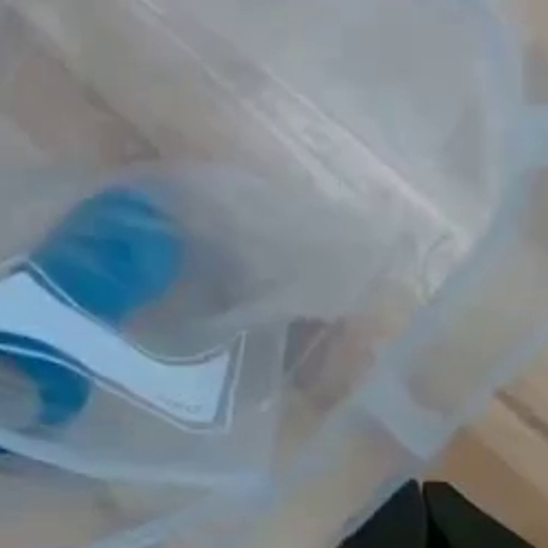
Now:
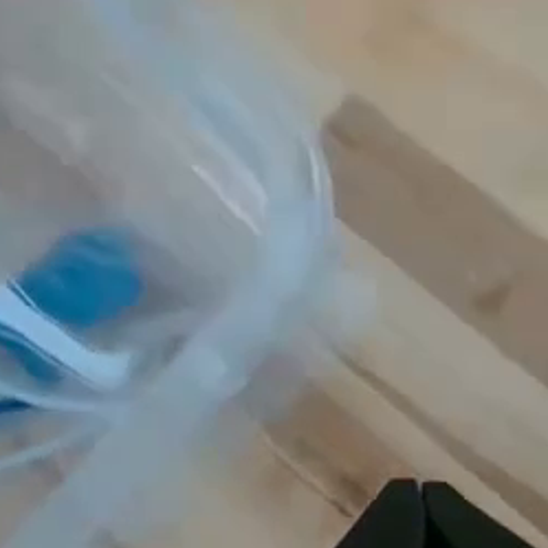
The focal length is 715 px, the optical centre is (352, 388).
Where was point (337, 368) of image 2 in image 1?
[492, 406]
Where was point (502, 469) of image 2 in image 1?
out of view
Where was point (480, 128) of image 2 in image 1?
out of view
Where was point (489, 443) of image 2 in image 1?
out of view
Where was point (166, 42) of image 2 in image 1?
out of view
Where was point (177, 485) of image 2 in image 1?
[275, 538]
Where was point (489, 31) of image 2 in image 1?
out of view
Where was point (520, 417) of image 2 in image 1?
out of view
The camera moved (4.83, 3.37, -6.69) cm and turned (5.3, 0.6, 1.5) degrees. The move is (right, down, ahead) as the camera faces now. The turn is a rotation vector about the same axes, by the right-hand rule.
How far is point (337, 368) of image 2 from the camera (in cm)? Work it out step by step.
Same point in image 1: (492, 406)
Lens distortion: small
With the camera's turn undone = (492, 406) rotated by (-5.3, -0.6, -1.5) degrees = (486, 469)
Shift in x = 486 − 337 = 149 px
Pixels from centre = 486 − 352 = 134 px
Depth = (focal length × move right − pixels from centre × move ahead) ÷ shift = (715 × 4.83 − 134 × (-6.69)) ÷ 149 = (3453.45 − (-896.46)) ÷ 149 = 4349.91 ÷ 149 = 29.2 cm
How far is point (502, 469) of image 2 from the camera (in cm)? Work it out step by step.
Same point in image 1: out of view, so can't triangulate
Depth by eye ≈ 27.4 cm
